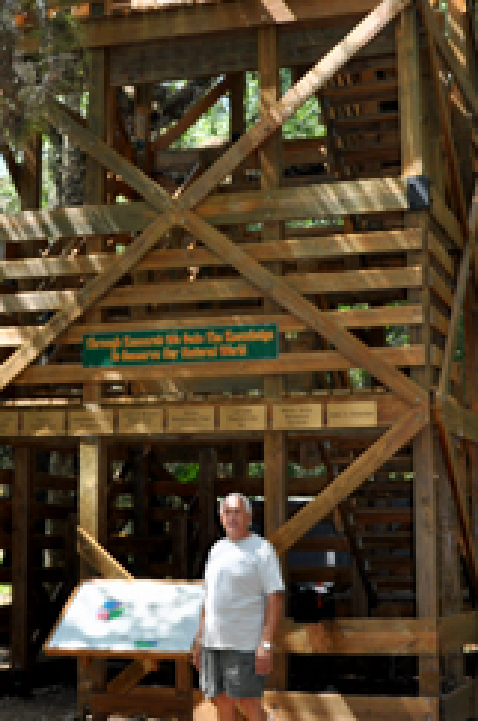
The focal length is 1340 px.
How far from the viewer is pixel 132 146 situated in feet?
38.7

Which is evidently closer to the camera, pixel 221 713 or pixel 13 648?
pixel 221 713

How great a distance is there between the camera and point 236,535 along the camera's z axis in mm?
8164

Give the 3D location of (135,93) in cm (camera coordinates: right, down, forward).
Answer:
(-102, -263, 1293)

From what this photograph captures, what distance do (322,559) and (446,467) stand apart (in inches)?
165

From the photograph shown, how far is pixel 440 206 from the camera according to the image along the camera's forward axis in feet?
34.1

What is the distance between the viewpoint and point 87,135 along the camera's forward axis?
1054 cm

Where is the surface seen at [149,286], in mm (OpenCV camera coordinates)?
(-688, -575, 10296)

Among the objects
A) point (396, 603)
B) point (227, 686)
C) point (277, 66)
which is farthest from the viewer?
point (396, 603)

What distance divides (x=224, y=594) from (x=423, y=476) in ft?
6.25

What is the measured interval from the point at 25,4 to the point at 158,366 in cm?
316

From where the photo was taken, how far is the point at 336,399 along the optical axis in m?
9.55

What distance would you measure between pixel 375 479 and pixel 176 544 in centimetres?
200

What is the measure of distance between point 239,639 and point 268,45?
4569 millimetres

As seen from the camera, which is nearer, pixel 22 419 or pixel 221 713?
pixel 221 713

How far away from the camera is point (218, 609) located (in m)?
8.06

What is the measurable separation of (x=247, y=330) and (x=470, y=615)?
2.80m

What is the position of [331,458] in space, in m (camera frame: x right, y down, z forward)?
(0.78, 0.82, 11.72)

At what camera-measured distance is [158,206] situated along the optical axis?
10110 millimetres

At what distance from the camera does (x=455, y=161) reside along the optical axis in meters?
11.2

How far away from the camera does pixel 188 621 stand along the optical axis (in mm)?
8641

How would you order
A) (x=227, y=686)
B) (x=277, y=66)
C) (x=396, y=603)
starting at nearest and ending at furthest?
(x=227, y=686), (x=277, y=66), (x=396, y=603)

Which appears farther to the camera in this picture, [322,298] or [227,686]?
[322,298]
